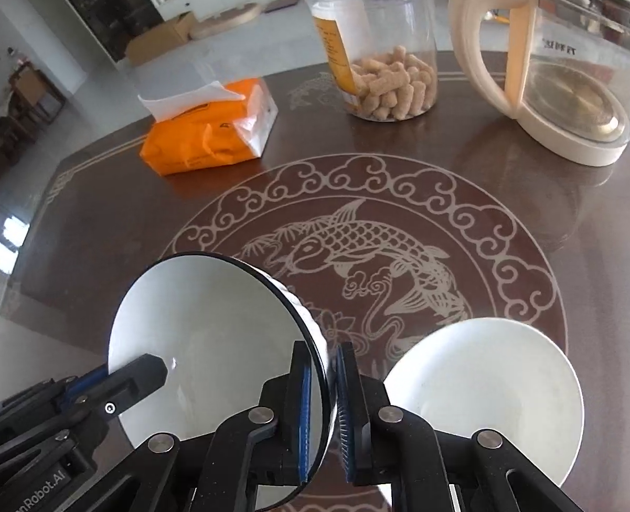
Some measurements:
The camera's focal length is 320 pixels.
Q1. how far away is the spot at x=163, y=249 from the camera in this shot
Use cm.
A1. about 30.6 cm

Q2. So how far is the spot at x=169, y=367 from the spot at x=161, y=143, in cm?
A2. about 26.7 cm

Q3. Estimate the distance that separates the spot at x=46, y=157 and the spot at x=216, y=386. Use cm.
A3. about 346.5 cm

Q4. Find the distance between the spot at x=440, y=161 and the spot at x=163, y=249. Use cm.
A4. about 27.9 cm

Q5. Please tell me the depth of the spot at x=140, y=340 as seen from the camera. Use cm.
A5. about 13.9 cm

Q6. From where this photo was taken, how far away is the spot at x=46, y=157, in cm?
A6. about 223.2 cm

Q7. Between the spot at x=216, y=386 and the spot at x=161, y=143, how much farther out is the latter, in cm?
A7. about 17.4 cm

